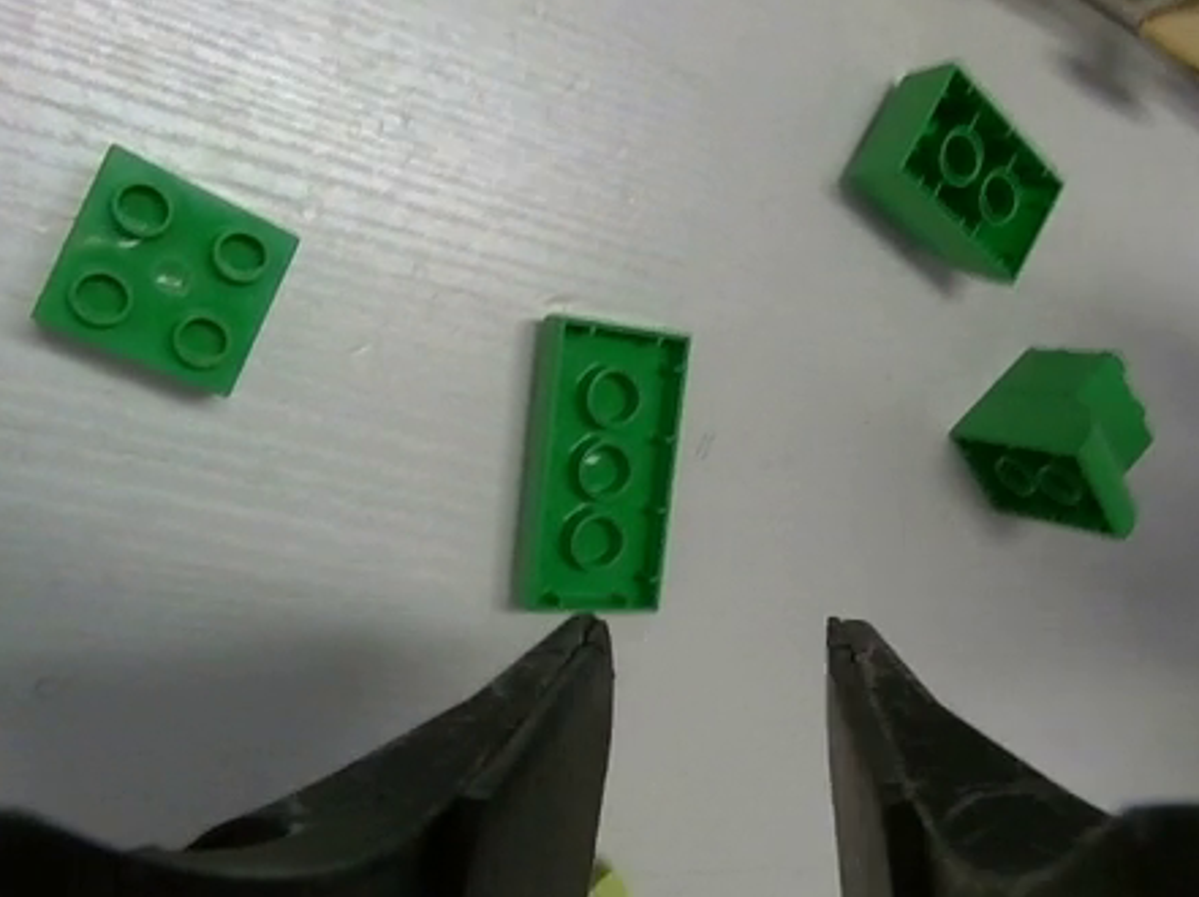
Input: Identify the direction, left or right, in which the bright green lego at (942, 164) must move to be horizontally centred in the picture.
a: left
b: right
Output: a
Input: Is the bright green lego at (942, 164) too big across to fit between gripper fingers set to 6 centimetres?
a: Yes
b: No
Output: b
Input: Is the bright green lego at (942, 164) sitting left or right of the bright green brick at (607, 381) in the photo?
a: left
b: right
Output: b
